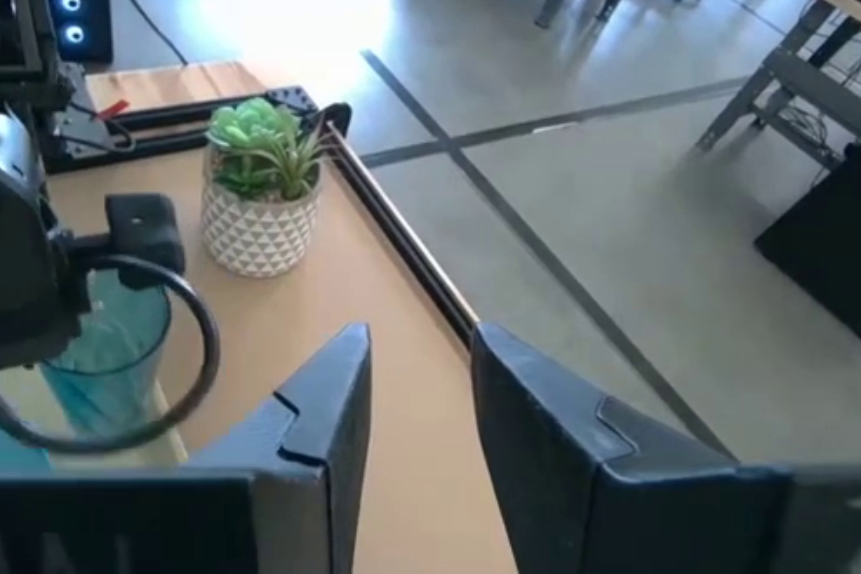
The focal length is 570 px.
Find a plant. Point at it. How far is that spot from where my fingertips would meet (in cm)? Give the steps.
Where the fingertips would meet: at (433, 361), depth ≈ 10.9 cm
Plant: at (268, 159), depth ≈ 60.2 cm
Ahead = object depth - fingertip depth = 60.2 - 10.9 = 49.3 cm
Right of the fingertips ≈ -12.7 cm
Down from the fingertips ≈ -13.0 cm
Distance = √(ahead² + right² + down²) = √(49.3² + (-12.7)² + (-13.0)²) = 52.5 cm
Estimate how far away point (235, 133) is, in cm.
60.7
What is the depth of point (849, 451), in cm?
201.4
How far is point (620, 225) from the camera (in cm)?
253.9
